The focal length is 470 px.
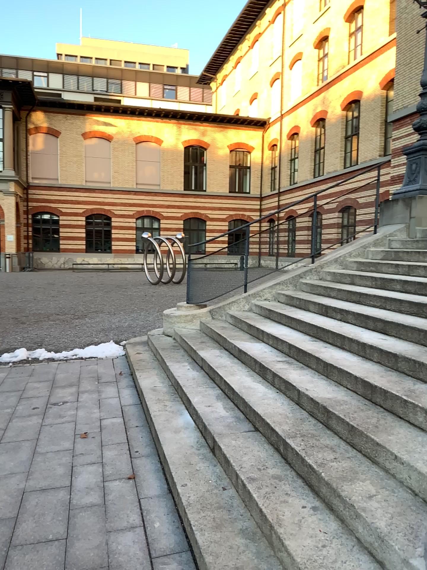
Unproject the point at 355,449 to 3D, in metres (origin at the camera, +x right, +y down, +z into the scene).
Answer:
(0.82, 0.98, 2.70)

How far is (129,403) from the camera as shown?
4.71m

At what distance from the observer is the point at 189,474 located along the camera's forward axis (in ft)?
9.92

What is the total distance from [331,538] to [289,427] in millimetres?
920

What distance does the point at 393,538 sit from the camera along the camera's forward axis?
1.91 meters

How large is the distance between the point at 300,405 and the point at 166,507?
1.19m

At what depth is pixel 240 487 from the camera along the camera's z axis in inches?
107

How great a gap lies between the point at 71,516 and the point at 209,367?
2.30 meters

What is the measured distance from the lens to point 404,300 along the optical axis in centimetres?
438

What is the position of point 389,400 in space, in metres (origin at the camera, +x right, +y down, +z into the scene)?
(1.11, 0.76, 2.95)

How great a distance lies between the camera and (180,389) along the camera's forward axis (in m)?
4.62

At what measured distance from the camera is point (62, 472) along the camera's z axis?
11.1 feet

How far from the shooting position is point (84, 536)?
8.66ft

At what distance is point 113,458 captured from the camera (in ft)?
11.7

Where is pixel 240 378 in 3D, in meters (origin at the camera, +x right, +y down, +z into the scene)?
(0.24, 0.88, 4.16)

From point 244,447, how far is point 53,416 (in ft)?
7.19

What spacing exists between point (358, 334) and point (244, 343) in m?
1.32
